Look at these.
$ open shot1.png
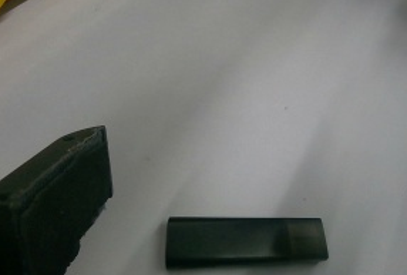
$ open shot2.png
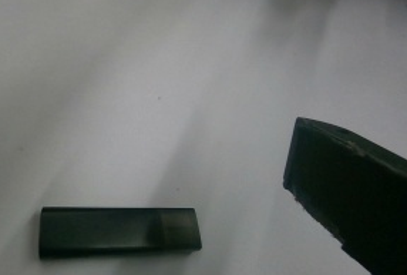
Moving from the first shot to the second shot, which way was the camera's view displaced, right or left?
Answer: right
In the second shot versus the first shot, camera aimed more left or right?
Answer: right
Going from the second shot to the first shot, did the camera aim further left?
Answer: yes
